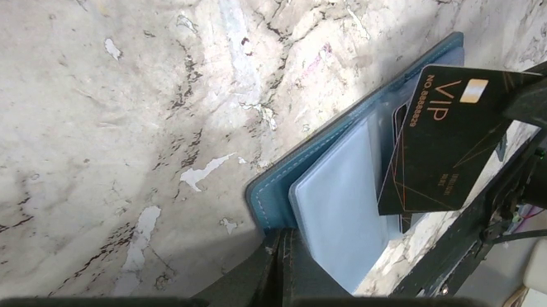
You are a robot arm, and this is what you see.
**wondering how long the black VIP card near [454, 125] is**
0.083 m

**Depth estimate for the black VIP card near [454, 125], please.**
0.165 m

